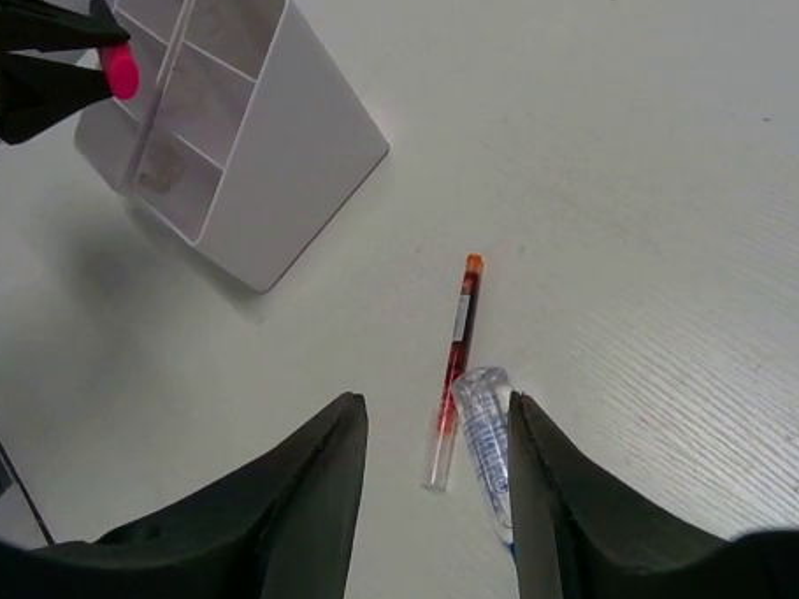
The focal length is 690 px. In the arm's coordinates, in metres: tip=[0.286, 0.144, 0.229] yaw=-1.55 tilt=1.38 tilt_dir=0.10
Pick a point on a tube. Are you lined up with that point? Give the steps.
Tube: pixel (489, 427)
Going straight down, the gripper lands at: (612, 564)
Gap right in the picture ≈ -0.053 m
Gap up in the picture ≈ 0.065 m
Picture right, in the arm's axes = (cos(yaw), sin(yaw)) = (cos(-1.55), sin(-1.55)) = (0.021, -1.000)
Picture up, in the arm's axes = (-sin(yaw), cos(yaw)) = (1.000, 0.021)
Move = gap right × picture right + gap up × picture up = -0.053 × (0.021, -1.000) + 0.065 × (1.000, 0.021) = (0.064, 0.054) m
Goal = tip + move = (0.286, 0.144) + (0.064, 0.054) = (0.350, 0.198) m
Distance to move = √(0.064² + 0.054²) = 0.084 m
Lined up (within 0.02 m)? 0.084 ≥ 0.02, so no
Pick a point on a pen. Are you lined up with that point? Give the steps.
Pen: pixel (455, 369)
Going straight down, the gripper lands at: (612, 564)
Gap right in the picture ≈ -0.079 m
Gap up in the picture ≈ 0.110 m
Picture right, in the arm's axes = (cos(yaw), sin(yaw)) = (cos(-1.55), sin(-1.55)) = (0.021, -1.000)
Picture up, in the arm's axes = (-sin(yaw), cos(yaw)) = (1.000, 0.021)
Move = gap right × picture right + gap up × picture up = -0.079 × (0.021, -1.000) + 0.110 × (1.000, 0.021) = (0.108, 0.081) m
Goal = tip + move = (0.286, 0.144) + (0.108, 0.081) = (0.394, 0.225) m
Distance to move = √(0.108² + 0.081²) = 0.135 m
Lined up (within 0.02 m)? 0.135 ≥ 0.02, so no
